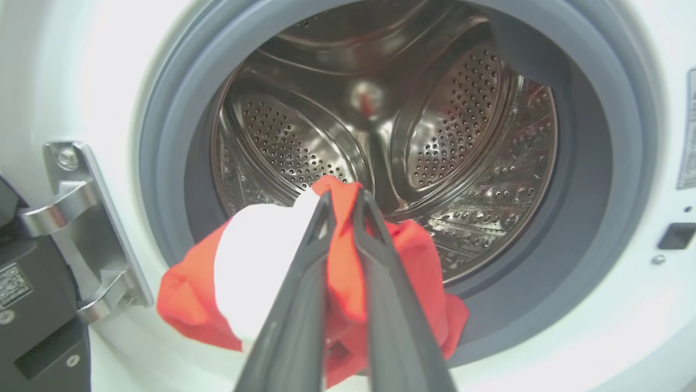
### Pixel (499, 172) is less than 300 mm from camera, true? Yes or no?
no

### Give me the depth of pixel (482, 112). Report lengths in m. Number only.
0.558

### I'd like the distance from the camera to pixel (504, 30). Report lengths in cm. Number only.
17.9

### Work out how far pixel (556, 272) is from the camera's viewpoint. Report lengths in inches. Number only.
9.6

